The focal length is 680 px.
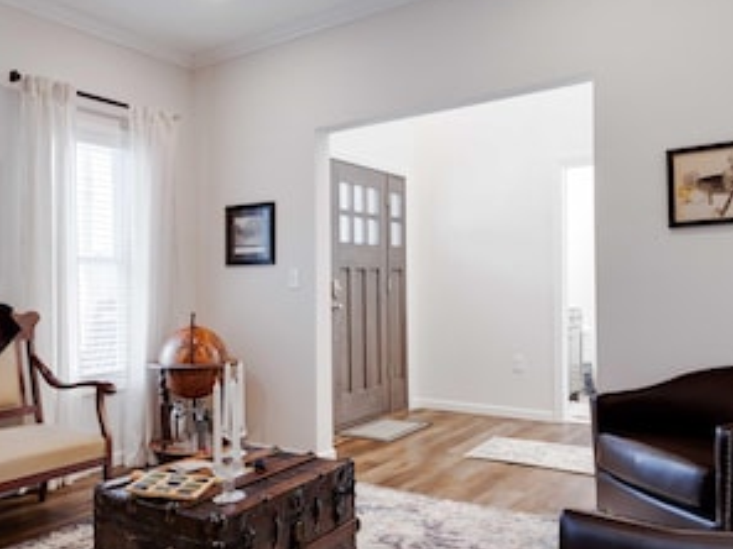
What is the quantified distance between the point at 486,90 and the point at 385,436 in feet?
8.69

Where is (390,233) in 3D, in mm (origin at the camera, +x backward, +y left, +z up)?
(-6192, -151, 354)

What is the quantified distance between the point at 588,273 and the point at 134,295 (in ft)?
15.3

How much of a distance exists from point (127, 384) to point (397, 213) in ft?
10.1

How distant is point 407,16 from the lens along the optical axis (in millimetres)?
4176

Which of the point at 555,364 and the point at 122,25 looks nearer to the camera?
the point at 122,25

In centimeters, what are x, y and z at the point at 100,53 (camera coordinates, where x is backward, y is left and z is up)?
(-416, 172, 143)

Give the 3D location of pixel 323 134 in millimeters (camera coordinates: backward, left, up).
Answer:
(-4530, 322, 916)

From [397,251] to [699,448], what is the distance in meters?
3.65

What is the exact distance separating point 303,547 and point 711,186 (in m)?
2.43

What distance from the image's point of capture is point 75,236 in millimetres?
3789

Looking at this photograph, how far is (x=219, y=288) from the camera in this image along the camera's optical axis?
15.7 feet

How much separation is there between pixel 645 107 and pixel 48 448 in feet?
10.5

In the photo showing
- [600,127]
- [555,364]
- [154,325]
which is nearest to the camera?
[600,127]

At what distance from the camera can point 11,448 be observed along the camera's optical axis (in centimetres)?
269

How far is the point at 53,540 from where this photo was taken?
9.38 feet

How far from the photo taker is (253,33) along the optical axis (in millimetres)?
4596

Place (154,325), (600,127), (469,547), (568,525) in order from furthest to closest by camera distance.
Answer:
1. (154,325)
2. (600,127)
3. (469,547)
4. (568,525)

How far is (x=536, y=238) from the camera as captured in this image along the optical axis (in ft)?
19.9

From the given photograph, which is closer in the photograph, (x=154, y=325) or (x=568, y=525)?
(x=568, y=525)

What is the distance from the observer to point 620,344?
355 centimetres

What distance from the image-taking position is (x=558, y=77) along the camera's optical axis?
3.73 meters

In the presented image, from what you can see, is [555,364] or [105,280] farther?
[555,364]
